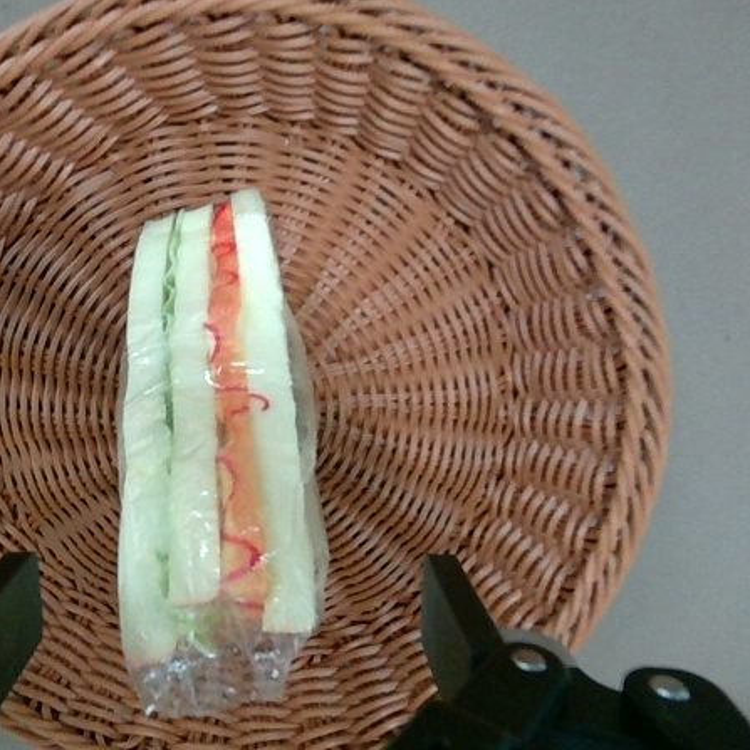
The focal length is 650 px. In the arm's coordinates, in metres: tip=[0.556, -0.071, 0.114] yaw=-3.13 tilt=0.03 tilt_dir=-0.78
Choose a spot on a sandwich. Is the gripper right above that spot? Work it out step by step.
Sandwich: at (215, 448)
Going straight down, the gripper lands at: (236, 564)
Offset right in the image ≈ -0.006 m
Offset up in the image ≈ 0.026 m
Image right, in the arm's axes = (cos(yaw), sin(yaw)) = (cos(-3.13), sin(-3.13)) = (-1.000, -0.012)
Image up, in the arm's axes = (-sin(yaw), cos(yaw)) = (0.012, -1.000)
Move = offset right × image right + offset up × image up = -0.006 × (-1.000, -0.012) + 0.026 × (0.012, -1.000) = (0.006, -0.026) m
New position = tip + move = (0.556, -0.071) + (0.006, -0.026) = (0.562, -0.097) m
Distance to move = √(0.006² + (-0.026)²) = 0.027 m
Lined up (within 0.02 m)? 0.027 ≥ 0.02, so no
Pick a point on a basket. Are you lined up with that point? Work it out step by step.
Basket: at (497, 281)
Going straight down, the gripper lands at: (236, 564)
Offset right in the image ≈ 0.094 m
Offset up in the image ≈ 0.067 m
Image right, in the arm's axes = (cos(yaw), sin(yaw)) = (cos(-3.13), sin(-3.13)) = (-1.000, -0.012)
Image up, in the arm's axes = (-sin(yaw), cos(yaw)) = (0.012, -1.000)
Move = offset right × image right + offset up × image up = 0.094 × (-1.000, -0.012) + 0.067 × (0.012, -1.000) = (-0.093, -0.068) m
New position = tip + move = (0.556, -0.071) + (-0.093, -0.068) = (0.463, -0.139) m
Distance to move = √((-0.093)² + (-0.068)²) = 0.115 m
Lined up (within 0.02 m)? 0.115 ≥ 0.02, so no
